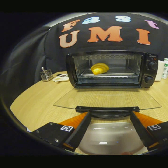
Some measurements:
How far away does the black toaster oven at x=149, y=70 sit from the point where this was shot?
18.9 cm.

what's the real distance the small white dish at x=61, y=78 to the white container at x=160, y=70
65.6 cm.

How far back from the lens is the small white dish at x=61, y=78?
55.9 cm.

